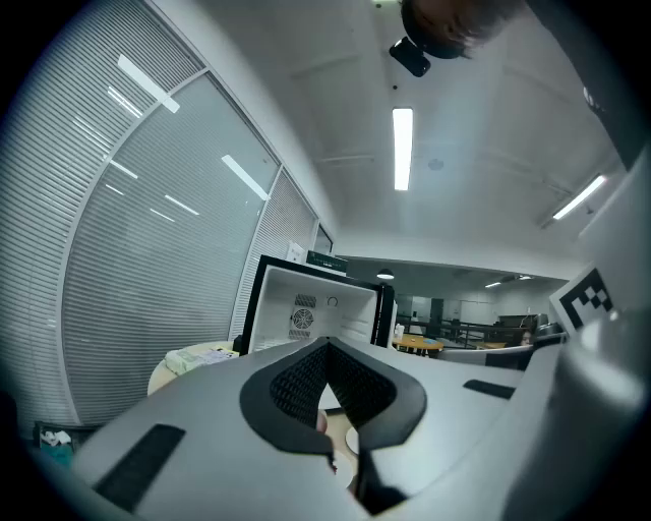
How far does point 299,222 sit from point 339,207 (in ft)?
4.863

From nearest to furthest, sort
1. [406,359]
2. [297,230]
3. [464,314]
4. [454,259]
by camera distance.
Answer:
[406,359] → [297,230] → [454,259] → [464,314]

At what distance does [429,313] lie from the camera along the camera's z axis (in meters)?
3.822

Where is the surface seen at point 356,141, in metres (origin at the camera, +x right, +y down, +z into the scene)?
(0.473, -1.797, 1.920)

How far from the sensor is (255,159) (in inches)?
44.92

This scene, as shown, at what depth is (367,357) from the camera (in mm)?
78

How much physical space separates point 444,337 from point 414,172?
4.305m

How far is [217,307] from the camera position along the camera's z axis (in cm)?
94.9

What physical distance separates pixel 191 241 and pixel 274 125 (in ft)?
4.605

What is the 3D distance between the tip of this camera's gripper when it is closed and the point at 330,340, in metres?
0.010

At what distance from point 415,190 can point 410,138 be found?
133.7 centimetres

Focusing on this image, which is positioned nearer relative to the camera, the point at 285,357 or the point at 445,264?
the point at 285,357

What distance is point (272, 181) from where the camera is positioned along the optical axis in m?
1.369

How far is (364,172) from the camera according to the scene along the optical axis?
2356mm

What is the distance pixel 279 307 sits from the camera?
57.8 cm

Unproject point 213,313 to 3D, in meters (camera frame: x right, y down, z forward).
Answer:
(-0.781, 0.358, 0.917)

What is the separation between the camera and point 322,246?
9.268 feet

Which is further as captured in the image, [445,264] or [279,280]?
[445,264]

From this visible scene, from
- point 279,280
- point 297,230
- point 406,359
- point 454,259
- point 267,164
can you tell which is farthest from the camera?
point 454,259

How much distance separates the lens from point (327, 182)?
8.245 ft

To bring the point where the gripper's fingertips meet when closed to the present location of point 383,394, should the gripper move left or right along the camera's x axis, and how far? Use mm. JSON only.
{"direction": "right", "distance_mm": 20}

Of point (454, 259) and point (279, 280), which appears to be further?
point (454, 259)

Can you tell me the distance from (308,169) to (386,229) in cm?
188.2

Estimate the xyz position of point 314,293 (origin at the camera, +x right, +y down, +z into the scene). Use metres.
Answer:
(-0.042, 0.130, 0.645)

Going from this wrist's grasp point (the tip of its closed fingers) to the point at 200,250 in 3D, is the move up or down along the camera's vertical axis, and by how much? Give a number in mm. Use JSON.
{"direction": "up", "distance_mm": 131}

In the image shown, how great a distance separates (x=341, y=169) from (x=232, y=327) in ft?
8.889

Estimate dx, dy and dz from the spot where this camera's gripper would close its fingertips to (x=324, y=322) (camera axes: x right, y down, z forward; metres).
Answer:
(-0.006, 0.203, 0.532)
